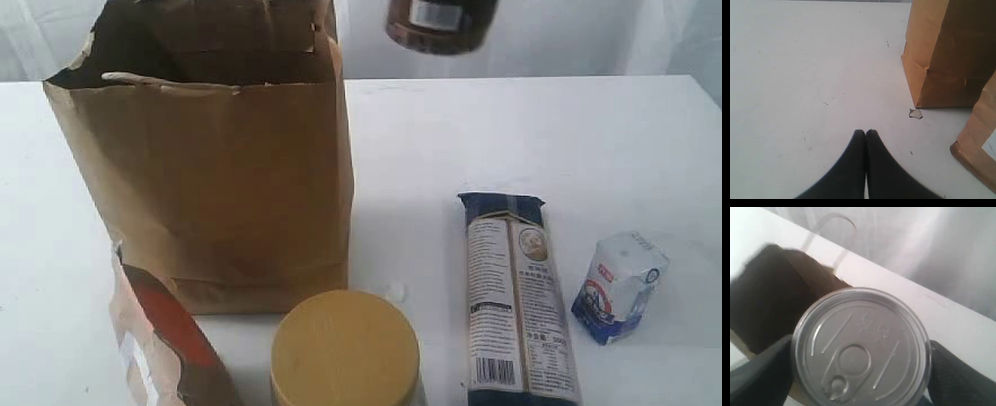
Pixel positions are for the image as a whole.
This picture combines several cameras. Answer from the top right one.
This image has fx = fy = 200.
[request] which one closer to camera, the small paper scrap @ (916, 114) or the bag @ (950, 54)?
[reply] the bag
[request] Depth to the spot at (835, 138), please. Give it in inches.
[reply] 10.9 inches
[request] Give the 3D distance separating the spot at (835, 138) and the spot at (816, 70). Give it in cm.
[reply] 16.5 centimetres
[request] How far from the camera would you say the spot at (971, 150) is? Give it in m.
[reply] 0.233 metres
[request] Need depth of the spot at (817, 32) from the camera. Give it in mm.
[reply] 508 millimetres
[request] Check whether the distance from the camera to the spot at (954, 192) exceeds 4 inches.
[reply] yes
